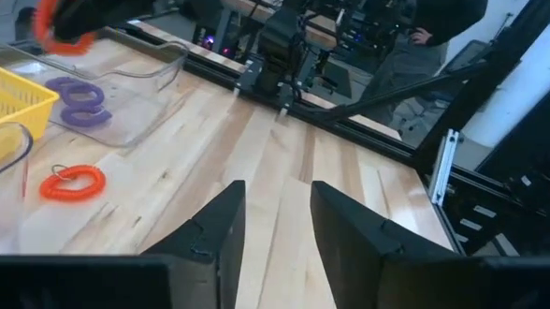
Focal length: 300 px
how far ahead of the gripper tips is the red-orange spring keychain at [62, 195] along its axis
The red-orange spring keychain at [62, 195] is 16 cm ahead.

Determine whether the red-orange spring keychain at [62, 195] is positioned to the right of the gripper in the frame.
nope

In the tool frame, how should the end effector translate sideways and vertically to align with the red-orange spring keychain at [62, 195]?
Aligning the claw with the red-orange spring keychain at [62, 195] in the gripper frame takes 19 cm to the left and 9 cm down.

